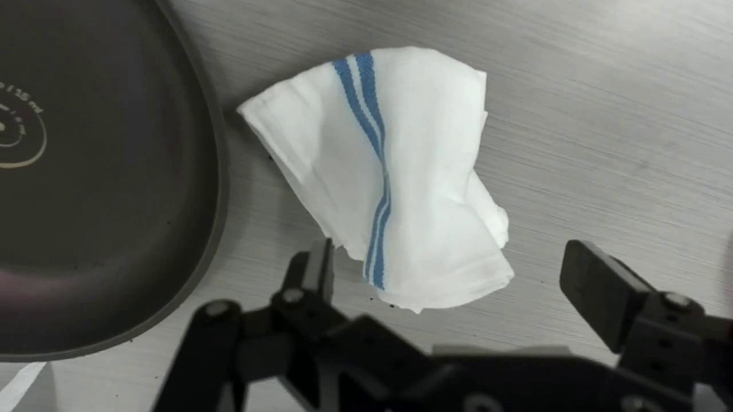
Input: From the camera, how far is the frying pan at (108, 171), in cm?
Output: It's about 29.5 cm away.
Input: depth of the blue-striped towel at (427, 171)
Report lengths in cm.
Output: Around 23.1 cm.
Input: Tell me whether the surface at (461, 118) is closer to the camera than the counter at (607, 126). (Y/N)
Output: Y.
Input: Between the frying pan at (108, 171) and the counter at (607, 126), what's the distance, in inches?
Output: Best guess: 13.9 in.
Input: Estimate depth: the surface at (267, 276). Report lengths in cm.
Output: Around 34.2 cm.
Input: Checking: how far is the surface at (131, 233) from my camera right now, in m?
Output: It's about 0.317 m away.
